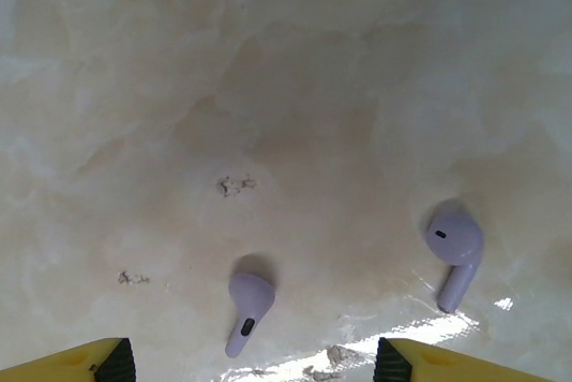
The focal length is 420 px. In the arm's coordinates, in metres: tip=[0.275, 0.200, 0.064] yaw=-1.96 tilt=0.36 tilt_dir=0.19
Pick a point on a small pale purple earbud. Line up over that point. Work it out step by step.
Small pale purple earbud: pixel (453, 233)
Going straight down, the gripper lands at: (286, 276)
Gap right in the image ≈ 0.052 m
Gap up in the image ≈ 0.018 m
Image right, in the arm's axes = (cos(yaw), sin(yaw)) = (cos(-1.96), sin(-1.96)) = (-0.379, -0.925)
Image up, in the arm's axes = (-sin(yaw), cos(yaw)) = (0.925, -0.379)
Move = gap right * image right + gap up * image up = 0.052 * (-0.379, -0.925) + 0.018 * (0.925, -0.379) = (-0.003, -0.055) m
New position = tip + move = (0.275, 0.200) + (-0.003, -0.055) = (0.272, 0.145) m
Distance to move = sqrt((-0.003)^2 + (-0.055)^2) = 0.055 m
Lined up before the move (within 0.02 m)? 0.055 >= 0.02, so no
